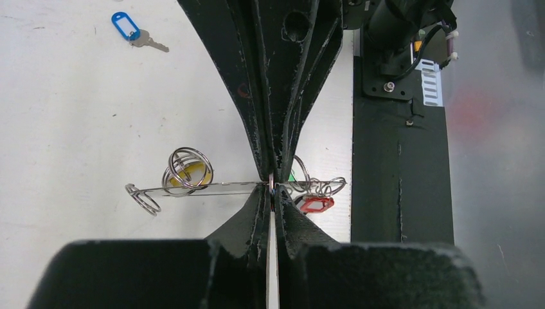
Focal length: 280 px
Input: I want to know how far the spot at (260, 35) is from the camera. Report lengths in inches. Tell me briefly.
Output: The camera is separated from the spot at (260, 35) by 3.5 inches.
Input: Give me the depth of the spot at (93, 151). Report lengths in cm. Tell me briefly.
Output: From where the picture was taken, the spot at (93, 151) is about 32.5 centimeters away.
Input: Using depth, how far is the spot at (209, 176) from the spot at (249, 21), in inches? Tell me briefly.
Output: The straight-line distance between the spot at (209, 176) and the spot at (249, 21) is 10.1 inches.
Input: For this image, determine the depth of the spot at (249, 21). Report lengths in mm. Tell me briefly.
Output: Along the camera's viewing axis, the spot at (249, 21) is 88 millimeters out.
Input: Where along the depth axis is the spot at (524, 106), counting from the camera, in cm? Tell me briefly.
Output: Seen from the camera, the spot at (524, 106) lies at a depth of 39.2 centimeters.
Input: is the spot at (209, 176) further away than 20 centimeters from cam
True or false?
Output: true
